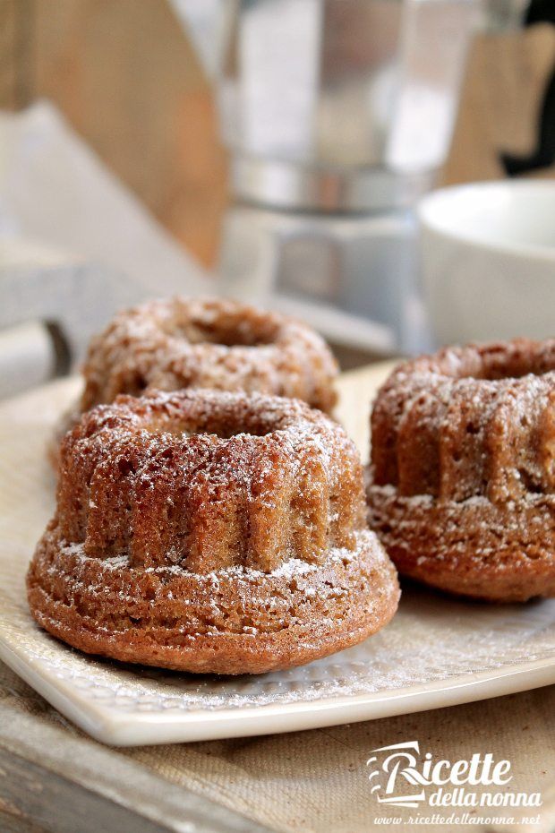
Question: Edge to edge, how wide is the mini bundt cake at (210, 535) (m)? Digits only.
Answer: 0.078

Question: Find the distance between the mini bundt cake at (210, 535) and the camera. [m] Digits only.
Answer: 0.363

